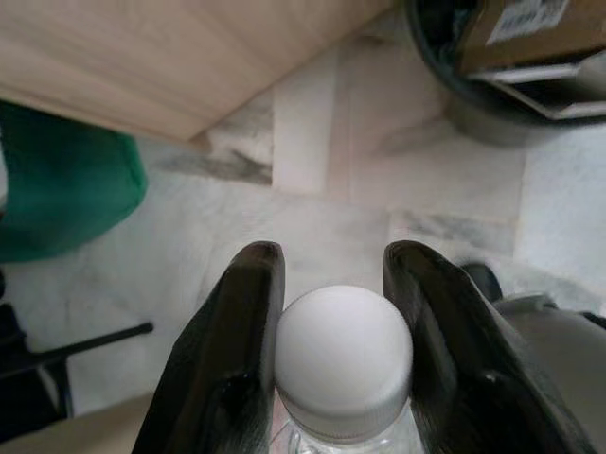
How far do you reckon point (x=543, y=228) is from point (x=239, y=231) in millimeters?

534mm

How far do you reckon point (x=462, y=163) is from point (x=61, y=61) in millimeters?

568mm

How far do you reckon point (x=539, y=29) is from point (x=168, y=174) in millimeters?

712mm

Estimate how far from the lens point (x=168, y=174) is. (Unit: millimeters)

841mm

